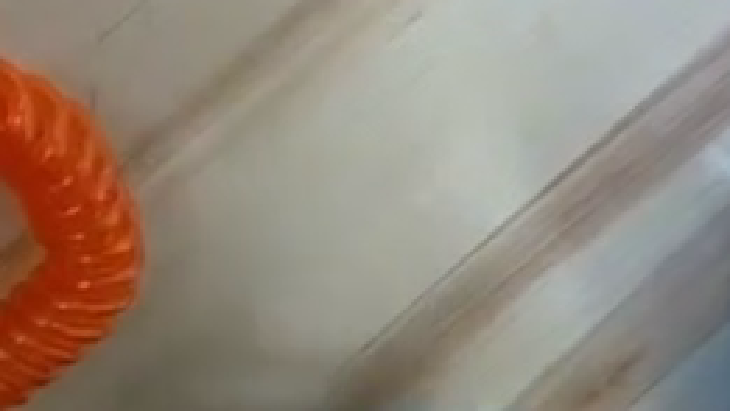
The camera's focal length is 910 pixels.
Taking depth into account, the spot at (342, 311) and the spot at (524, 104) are 1.5in apart.
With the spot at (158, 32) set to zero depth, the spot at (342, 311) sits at 1.6in.
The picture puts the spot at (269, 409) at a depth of 5.0in.
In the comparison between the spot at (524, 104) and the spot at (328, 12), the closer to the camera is the spot at (328, 12).
